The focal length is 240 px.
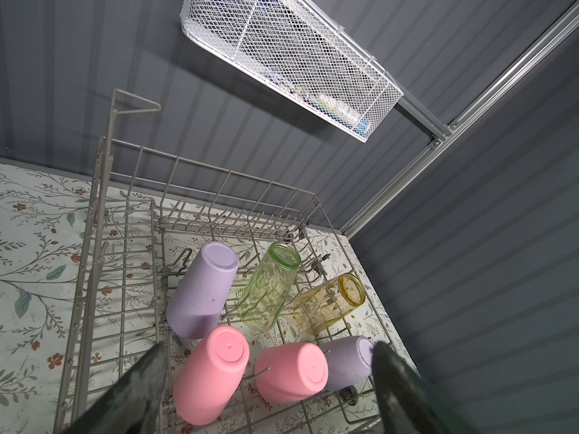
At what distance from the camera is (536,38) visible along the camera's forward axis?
65.9 cm

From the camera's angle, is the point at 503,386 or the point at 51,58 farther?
the point at 503,386

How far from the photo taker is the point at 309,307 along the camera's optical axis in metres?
0.498

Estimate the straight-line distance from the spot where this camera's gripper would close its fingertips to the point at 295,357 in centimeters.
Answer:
29.4

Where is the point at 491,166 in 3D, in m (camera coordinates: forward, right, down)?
(0.709, 0.543, -0.129)

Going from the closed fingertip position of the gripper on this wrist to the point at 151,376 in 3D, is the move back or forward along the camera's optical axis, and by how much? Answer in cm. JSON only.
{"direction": "back", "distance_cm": 1.7}

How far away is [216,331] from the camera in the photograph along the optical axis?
0.306 metres

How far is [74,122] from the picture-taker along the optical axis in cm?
42.8

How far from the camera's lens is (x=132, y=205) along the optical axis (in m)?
0.499

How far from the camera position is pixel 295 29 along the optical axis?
345 mm

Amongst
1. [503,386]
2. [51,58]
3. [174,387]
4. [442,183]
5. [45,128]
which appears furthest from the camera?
[442,183]

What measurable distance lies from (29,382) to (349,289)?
0.476 m

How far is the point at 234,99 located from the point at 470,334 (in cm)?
80.9

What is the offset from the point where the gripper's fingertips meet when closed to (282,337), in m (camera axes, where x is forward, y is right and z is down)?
(0.421, -0.009, 0.188)

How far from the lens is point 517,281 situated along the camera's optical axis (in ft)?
2.083

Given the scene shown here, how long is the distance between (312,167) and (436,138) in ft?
1.338

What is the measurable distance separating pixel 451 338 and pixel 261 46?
0.817m

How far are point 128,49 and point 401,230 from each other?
0.867m

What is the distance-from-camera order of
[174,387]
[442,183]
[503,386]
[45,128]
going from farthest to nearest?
[442,183] > [503,386] > [45,128] > [174,387]

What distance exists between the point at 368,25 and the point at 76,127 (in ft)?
1.953

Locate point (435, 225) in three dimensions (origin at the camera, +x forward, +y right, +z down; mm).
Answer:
(790, 445, 24)

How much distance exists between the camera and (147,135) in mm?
492

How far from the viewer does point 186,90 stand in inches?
18.07

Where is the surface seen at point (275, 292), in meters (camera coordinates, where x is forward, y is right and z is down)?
(0.419, -0.025, 0.122)

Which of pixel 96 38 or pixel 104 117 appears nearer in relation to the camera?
pixel 96 38

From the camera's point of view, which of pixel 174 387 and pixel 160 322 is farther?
pixel 160 322

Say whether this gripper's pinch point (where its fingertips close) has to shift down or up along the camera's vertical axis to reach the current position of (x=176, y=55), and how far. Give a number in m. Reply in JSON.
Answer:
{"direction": "up", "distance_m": 0.318}
